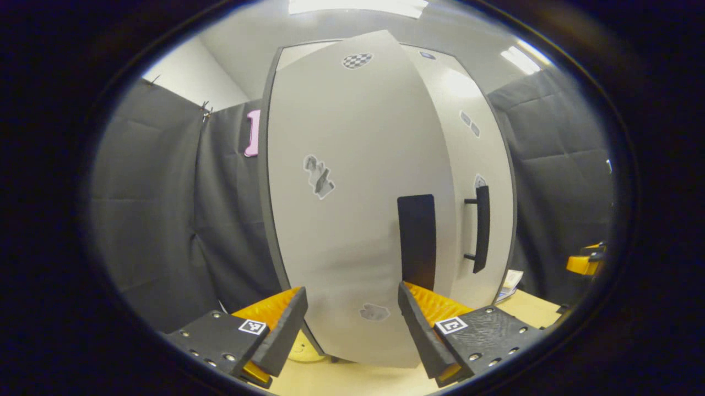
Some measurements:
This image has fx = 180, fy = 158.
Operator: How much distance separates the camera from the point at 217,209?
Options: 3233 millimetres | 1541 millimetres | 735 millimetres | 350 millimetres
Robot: 735 millimetres
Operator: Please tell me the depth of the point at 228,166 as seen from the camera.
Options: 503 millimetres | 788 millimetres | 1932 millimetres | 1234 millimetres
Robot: 788 millimetres
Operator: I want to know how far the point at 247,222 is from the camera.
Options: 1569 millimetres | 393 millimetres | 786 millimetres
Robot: 786 millimetres
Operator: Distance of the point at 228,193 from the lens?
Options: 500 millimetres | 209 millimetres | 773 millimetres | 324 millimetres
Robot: 773 millimetres
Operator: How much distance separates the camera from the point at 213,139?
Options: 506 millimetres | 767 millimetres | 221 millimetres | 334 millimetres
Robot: 767 millimetres
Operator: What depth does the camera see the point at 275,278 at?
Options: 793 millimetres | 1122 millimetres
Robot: 793 millimetres
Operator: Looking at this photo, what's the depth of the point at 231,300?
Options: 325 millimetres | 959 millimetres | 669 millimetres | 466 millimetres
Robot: 669 millimetres
